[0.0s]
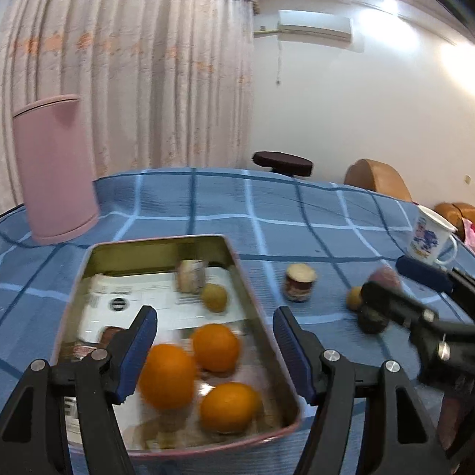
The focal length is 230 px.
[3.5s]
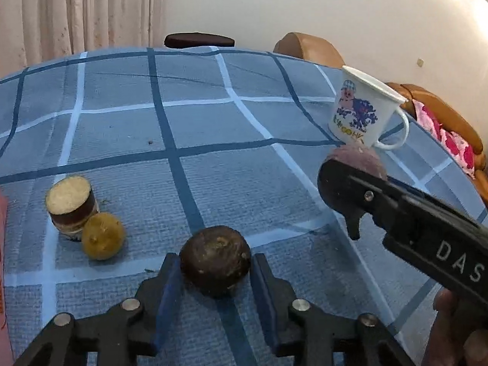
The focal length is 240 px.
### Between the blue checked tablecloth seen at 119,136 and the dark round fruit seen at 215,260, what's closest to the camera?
the dark round fruit

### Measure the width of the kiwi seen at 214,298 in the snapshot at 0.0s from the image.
2.6cm

